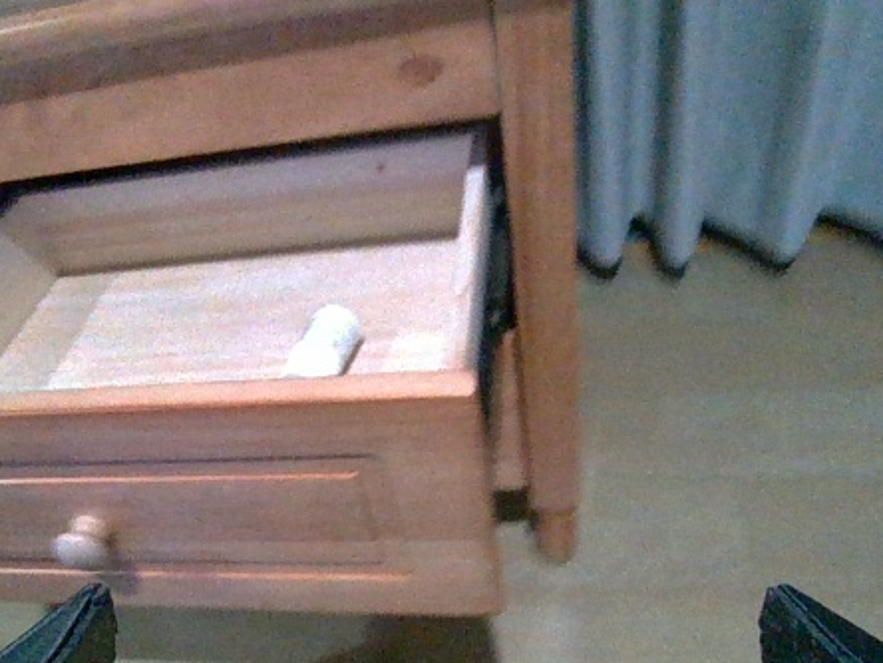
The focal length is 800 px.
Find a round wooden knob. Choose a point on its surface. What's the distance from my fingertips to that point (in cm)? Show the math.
Where the fingertips would meet: pixel (430, 615), depth ≈ 10.0 cm
Round wooden knob: pixel (82, 548), depth ≈ 35.5 cm
Ahead = object depth − fingertip depth = 35.5 − 10.0 = 25.5 cm
Right of the fingertips ≈ -13.6 cm
Down from the fingertips ≈ 2.7 cm
Distance = √(ahead² + right² + down²) = √(25.5² + (-13.6)² + 2.7²) = 29.0 cm
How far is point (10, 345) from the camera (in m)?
0.540
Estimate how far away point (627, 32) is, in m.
0.815
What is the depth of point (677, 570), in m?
0.694
